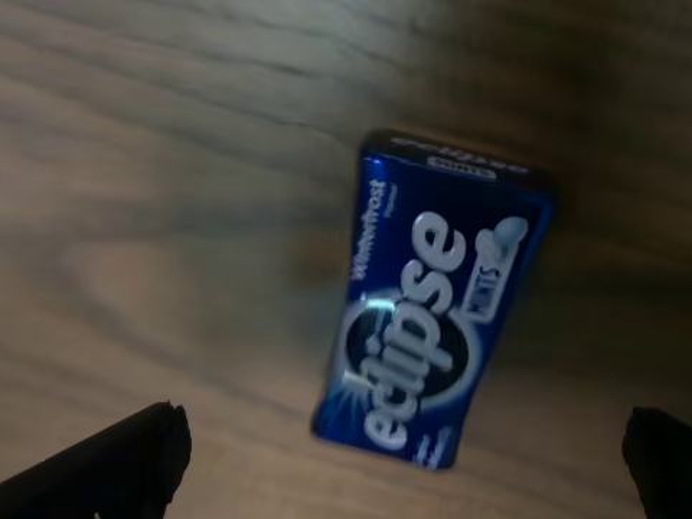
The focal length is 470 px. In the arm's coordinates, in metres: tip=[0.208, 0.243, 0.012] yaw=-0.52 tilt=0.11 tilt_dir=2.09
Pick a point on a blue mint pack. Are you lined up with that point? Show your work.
Blue mint pack: pixel (440, 294)
Where the gripper would land: (414, 397)
Error right in the picture ≈ 0.004 m
Error up in the picture ≈ 0.027 m
Picture right, in the arm's axes = (cos(yaw), sin(yaw)) = (cos(-0.52), sin(-0.52)) = (0.868, -0.497)
Picture up, in the arm's axes = (-sin(yaw), cos(yaw)) = (0.497, 0.868)
Move = error right · picture right + error up · picture up = 0.004 · (0.868, -0.497) + 0.027 · (0.497, 0.868) = (0.017, 0.021) m
Goal = tip + move = (0.208, 0.243) + (0.017, 0.021) = (0.225, 0.264) m
Length of the move = √(0.017² + 0.021²) = 0.027 m
Lined up (within 0.02 m)? 0.027 ≥ 0.02, so no
